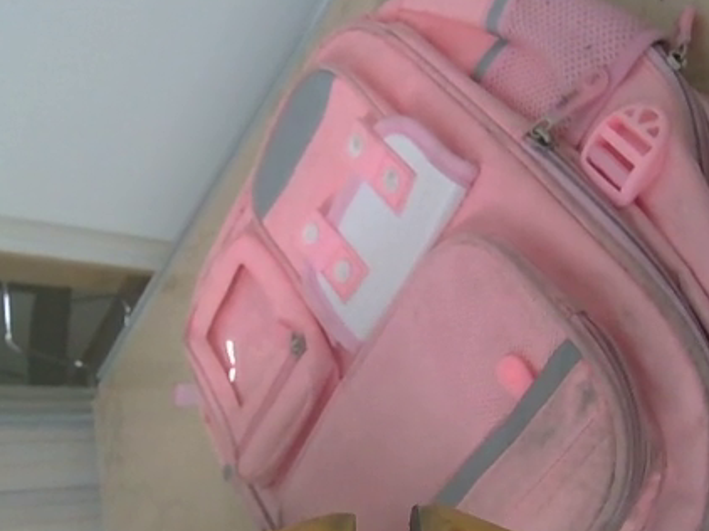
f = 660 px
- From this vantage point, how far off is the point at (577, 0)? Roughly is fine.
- about 26 centimetres
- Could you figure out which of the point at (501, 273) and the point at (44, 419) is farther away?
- the point at (44, 419)
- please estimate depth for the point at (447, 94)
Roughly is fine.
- about 30 centimetres
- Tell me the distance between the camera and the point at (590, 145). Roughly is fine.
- about 25 centimetres
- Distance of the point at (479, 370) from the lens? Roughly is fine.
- about 28 centimetres
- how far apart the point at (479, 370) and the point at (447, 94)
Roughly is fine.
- about 13 centimetres
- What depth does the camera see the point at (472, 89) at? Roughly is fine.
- about 29 centimetres
